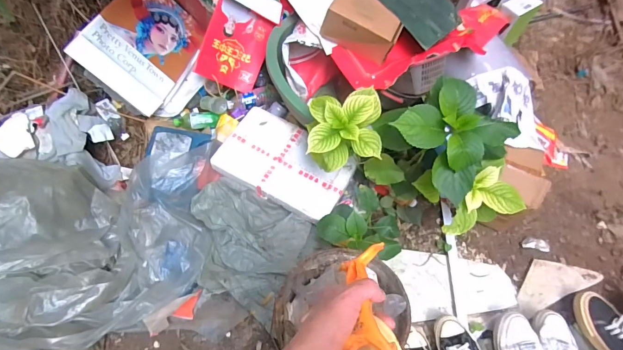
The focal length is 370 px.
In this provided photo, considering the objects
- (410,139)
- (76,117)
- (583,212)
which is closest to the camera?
(410,139)

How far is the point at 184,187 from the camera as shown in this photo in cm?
119.6

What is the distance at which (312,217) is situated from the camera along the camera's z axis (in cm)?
116.3

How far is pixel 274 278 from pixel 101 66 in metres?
0.917

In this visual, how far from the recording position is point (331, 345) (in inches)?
13.85

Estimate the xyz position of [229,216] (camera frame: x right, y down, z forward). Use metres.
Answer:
(-0.271, 0.135, 1.189)

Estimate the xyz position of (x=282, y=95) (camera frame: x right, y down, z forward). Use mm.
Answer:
(-95, -258, 1182)

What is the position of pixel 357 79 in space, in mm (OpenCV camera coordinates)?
(145, -305, 1174)

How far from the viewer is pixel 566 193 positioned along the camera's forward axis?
131.2cm

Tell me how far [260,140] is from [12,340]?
2.940 ft

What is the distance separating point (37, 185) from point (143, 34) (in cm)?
63.4

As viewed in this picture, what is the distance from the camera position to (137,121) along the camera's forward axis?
1.354 m

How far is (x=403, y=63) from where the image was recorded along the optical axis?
1191 mm

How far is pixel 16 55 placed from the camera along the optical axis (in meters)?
1.264

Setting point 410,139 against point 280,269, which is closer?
point 410,139

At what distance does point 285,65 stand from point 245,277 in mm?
693

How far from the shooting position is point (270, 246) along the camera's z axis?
1.151 metres

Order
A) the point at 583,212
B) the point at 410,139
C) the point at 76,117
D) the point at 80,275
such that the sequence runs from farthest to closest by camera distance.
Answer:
the point at 583,212 > the point at 76,117 > the point at 80,275 > the point at 410,139

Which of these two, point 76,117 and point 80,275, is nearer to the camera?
point 80,275

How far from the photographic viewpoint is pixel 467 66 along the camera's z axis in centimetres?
128.9

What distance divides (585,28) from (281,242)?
1.553 m

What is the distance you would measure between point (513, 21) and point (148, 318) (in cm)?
155.6

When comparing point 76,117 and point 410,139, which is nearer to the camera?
point 410,139
